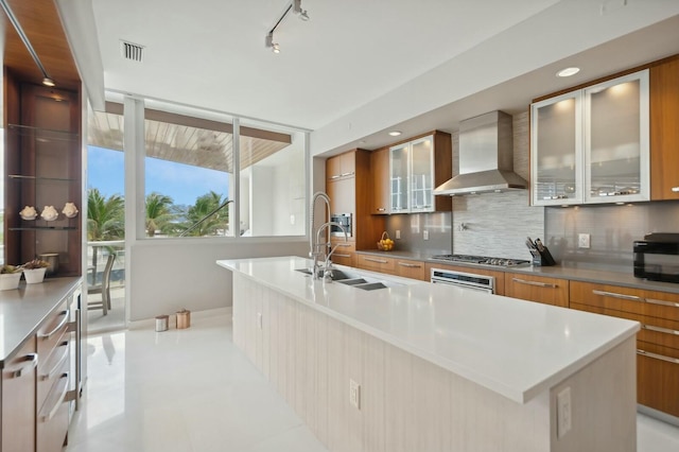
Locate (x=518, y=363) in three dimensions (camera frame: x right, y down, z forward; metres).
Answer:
(0.48, 0.37, 0.85)

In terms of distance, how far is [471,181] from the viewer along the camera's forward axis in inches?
129

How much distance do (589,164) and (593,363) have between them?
212cm

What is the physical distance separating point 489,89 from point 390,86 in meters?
1.22

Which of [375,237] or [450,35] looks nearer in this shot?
[450,35]

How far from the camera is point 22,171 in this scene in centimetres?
219

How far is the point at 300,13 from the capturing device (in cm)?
214

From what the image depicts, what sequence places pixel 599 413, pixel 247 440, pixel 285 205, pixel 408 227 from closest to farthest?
pixel 599 413, pixel 247 440, pixel 408 227, pixel 285 205

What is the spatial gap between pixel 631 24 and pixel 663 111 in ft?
2.22

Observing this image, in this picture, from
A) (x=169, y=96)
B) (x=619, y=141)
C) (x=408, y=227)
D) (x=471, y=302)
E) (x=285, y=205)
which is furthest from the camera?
(x=285, y=205)

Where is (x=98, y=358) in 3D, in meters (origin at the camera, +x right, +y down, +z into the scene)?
(-2.29, 1.26, 3.00)

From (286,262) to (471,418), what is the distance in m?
2.34

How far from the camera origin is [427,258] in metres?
3.60

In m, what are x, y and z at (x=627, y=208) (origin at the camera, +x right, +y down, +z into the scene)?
(2.30, -0.14, 2.53)

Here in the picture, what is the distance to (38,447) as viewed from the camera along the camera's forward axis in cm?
129

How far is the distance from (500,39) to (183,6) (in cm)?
240

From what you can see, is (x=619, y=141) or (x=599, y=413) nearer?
(x=599, y=413)

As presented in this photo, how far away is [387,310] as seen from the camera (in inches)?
54.2

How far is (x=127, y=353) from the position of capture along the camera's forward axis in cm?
309

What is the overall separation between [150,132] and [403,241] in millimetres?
3709

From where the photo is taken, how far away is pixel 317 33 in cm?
259

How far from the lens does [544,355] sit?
896 millimetres

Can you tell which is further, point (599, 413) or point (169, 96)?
point (169, 96)
